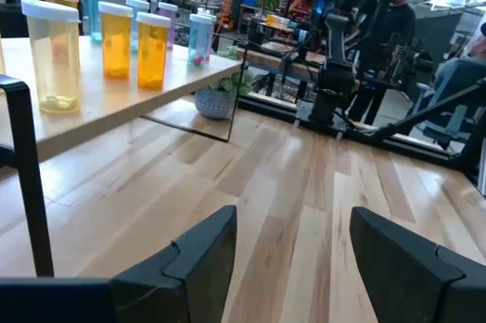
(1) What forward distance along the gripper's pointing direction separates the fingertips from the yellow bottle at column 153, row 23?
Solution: roughly 7.1 in
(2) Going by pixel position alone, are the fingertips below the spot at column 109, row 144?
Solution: yes
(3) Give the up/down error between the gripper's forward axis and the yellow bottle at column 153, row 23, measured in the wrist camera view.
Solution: up by 3.4 in
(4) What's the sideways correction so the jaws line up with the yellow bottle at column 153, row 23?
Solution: left by 4.4 in
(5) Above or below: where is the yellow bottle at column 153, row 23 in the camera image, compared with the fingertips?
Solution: above
